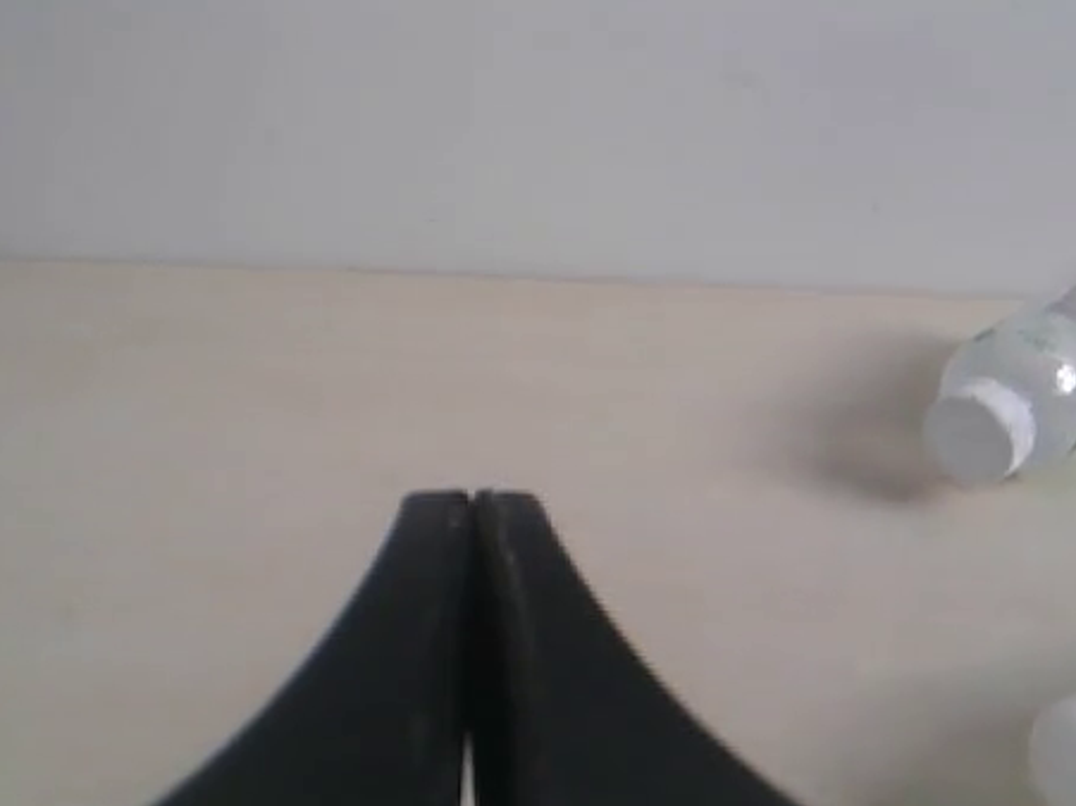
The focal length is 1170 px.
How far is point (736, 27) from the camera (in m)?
0.641
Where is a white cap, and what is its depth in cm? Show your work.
Pixel: (981, 425)
Edge pixels: (934, 454), (1031, 409)
Apparent size = sqrt((1031 - 934)^2 + (454 - 409)^2) = 107 px
True size ≈ 4.3 cm
Distance = focal length * true size / apparent size = 1170 * 4.3 / 107 = 47.0 cm
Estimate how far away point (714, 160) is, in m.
0.678
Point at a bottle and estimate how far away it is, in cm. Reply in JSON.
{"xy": [1029, 387], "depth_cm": 50.4}
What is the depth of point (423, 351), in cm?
62.1
